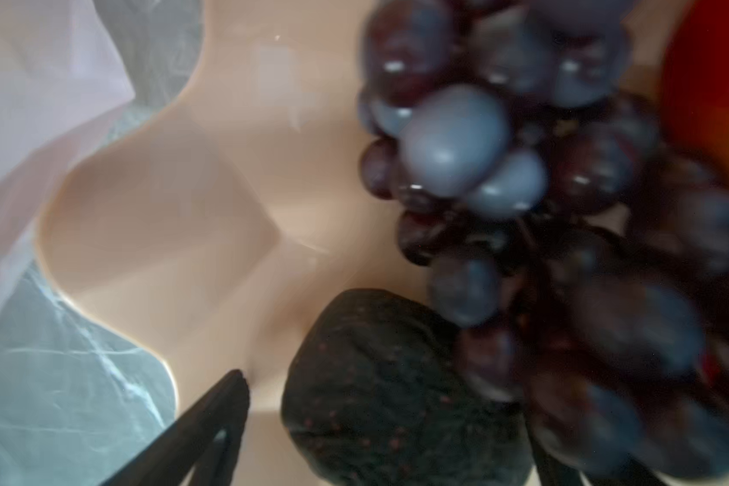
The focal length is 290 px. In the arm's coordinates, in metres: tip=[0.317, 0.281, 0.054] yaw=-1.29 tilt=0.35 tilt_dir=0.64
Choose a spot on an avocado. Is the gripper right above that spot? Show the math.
Avocado: pixel (388, 394)
Going straight down, the gripper lands at: (391, 386)
Offset right in the image ≈ 0.002 m
Offset up in the image ≈ 0.014 m (measured parallel to the ground, though from here the point appears below the landing spot)
Image right, in the arm's axes = (cos(yaw), sin(yaw)) = (cos(-1.29), sin(-1.29)) = (0.277, -0.961)
Image up, in the arm's axes = (-sin(yaw), cos(yaw)) = (0.961, 0.277)
Move = offset right * image right + offset up * image up = 0.002 * (0.277, -0.961) + 0.014 * (0.961, 0.277) = (0.014, 0.002) m
New position = tip + move = (0.317, 0.281) + (0.014, 0.002) = (0.331, 0.283) m
Distance to move = sqrt(0.014^2 + 0.002^2) = 0.014 m
Lined up (within 0.02 m)? 0.014 < 0.02, so yes
